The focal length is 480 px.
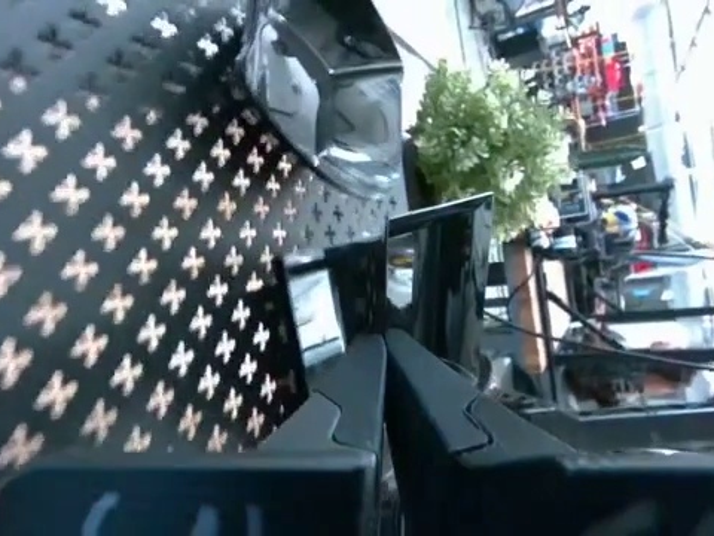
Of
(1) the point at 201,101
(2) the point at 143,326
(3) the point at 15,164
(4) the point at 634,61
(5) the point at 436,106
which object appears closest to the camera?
(3) the point at 15,164

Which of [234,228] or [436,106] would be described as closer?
[234,228]

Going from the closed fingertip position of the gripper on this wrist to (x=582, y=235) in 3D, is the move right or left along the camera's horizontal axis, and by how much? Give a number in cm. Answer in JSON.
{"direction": "right", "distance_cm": 64.5}

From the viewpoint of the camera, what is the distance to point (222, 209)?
0.440 feet

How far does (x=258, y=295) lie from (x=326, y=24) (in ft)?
0.329

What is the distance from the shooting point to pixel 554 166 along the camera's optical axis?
458mm

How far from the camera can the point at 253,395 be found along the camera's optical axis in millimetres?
139

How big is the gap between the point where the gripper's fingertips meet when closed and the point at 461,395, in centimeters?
3.7

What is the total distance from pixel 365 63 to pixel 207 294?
0.384 ft

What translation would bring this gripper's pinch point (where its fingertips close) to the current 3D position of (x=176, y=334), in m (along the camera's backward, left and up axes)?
(-0.006, 0.051, 0.004)

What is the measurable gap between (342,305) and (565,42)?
505.4 cm

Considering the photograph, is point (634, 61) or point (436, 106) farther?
point (634, 61)

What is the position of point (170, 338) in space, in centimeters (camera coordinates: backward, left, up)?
(-11.5, 4.5, -1.7)

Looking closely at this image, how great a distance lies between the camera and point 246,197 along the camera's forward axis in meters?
0.144

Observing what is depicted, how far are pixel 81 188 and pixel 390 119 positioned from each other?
0.455 ft

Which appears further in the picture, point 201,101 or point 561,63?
point 561,63

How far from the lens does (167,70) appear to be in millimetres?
122

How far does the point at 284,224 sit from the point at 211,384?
0.191ft

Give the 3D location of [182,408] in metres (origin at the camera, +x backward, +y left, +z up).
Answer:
(-0.116, 0.043, -0.034)

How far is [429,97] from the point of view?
0.451 m

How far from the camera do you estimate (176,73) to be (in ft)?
0.408

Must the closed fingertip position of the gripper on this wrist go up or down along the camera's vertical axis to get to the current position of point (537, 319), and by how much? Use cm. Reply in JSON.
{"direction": "down", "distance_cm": 12.8}

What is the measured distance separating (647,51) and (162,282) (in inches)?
203.29

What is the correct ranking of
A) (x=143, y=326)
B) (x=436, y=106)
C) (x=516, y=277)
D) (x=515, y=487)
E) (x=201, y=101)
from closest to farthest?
1. (x=515, y=487)
2. (x=143, y=326)
3. (x=201, y=101)
4. (x=436, y=106)
5. (x=516, y=277)

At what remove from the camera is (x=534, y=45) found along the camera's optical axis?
4445 mm

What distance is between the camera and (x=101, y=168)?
0.337ft

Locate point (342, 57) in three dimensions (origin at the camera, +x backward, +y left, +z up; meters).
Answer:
(-0.182, 0.006, 0.080)
